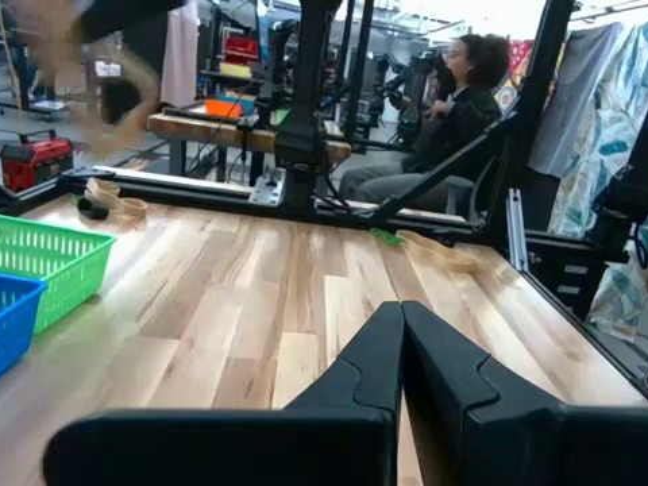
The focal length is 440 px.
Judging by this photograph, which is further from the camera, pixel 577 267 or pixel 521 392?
pixel 577 267

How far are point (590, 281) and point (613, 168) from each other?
233.4 cm

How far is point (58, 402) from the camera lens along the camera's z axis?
31.9cm

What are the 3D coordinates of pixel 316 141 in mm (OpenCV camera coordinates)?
(-11, -161, 698)

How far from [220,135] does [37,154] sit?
1.908 m

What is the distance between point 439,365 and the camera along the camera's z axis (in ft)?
0.231

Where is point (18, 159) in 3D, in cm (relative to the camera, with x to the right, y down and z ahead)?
(-192.6, -52.5, 293.2)

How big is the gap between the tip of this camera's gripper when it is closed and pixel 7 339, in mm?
325

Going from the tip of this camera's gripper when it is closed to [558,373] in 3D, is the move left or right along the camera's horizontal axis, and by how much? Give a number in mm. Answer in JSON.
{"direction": "right", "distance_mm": 219}

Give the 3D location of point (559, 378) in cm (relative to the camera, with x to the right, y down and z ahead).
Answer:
(23.7, 13.7, 41.7)

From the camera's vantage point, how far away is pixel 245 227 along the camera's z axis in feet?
2.300

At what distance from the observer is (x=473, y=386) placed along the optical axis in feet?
0.204

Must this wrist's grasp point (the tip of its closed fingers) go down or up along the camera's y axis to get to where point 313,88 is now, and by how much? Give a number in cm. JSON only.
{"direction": "up", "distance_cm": 25.9}

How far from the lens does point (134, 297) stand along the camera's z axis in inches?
18.25

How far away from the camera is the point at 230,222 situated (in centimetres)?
71.2

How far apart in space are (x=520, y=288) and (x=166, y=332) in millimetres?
479

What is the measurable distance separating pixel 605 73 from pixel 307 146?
3050 mm

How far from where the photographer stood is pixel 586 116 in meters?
2.983

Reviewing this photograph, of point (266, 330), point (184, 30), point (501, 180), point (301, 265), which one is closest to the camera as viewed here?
point (266, 330)

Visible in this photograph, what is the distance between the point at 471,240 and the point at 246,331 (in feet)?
1.633

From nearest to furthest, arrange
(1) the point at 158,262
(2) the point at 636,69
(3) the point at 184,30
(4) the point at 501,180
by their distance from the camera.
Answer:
(1) the point at 158,262, (4) the point at 501,180, (2) the point at 636,69, (3) the point at 184,30

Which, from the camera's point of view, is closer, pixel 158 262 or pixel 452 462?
pixel 452 462

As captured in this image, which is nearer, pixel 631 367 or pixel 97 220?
pixel 631 367

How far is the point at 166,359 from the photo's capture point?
37.7 centimetres

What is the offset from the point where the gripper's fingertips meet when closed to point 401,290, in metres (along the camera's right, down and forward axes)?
(0.080, 0.042, 0.451)

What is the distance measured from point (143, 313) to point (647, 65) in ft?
10.196

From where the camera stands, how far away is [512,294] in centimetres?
59.5
